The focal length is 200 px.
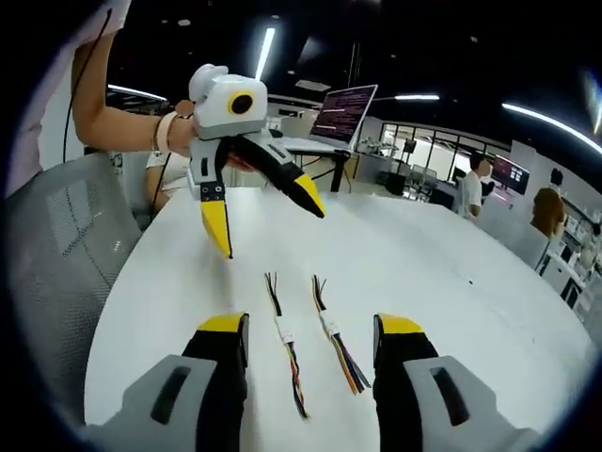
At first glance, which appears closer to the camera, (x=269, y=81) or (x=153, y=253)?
(x=153, y=253)

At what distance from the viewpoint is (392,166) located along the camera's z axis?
15.806 ft

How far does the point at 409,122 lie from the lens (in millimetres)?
4855

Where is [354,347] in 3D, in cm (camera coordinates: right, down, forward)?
(4.8, 11.7, 17.1)

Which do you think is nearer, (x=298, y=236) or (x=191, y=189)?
(x=191, y=189)

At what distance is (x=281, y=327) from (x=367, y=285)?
137 millimetres

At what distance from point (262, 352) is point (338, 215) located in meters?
0.382

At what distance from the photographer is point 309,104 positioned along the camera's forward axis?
5020 millimetres

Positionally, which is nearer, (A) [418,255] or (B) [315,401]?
(B) [315,401]

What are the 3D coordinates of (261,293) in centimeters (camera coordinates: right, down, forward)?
(-5.3, 7.4, 22.1)

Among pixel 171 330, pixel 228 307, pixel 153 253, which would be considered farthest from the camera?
pixel 153 253

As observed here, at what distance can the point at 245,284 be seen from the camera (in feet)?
0.746

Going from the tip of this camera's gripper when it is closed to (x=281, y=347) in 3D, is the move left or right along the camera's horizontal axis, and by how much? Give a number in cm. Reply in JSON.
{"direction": "left", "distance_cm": 3.5}

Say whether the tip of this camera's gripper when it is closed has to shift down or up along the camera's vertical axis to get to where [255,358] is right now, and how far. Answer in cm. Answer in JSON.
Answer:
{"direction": "down", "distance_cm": 5.8}

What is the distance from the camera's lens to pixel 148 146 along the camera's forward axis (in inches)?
7.72

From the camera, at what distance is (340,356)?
6.25 inches

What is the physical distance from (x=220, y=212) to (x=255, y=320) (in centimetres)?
11.2

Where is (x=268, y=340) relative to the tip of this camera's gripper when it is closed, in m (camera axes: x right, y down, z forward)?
(-0.047, 0.049, 0.038)

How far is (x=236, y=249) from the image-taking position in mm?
289

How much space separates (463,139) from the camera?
12.068 feet

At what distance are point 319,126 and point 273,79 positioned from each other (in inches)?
183.61

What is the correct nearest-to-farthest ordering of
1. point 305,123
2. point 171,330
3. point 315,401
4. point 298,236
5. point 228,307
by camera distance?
point 315,401
point 171,330
point 228,307
point 298,236
point 305,123

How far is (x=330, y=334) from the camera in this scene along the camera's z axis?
6.98 inches

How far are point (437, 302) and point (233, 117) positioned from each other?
0.360 m

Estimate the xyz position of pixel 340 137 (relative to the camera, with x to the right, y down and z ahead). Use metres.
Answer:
(0.109, -0.305, 0.598)

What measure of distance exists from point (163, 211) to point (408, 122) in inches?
257.62

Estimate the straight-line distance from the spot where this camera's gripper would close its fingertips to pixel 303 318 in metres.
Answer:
0.081
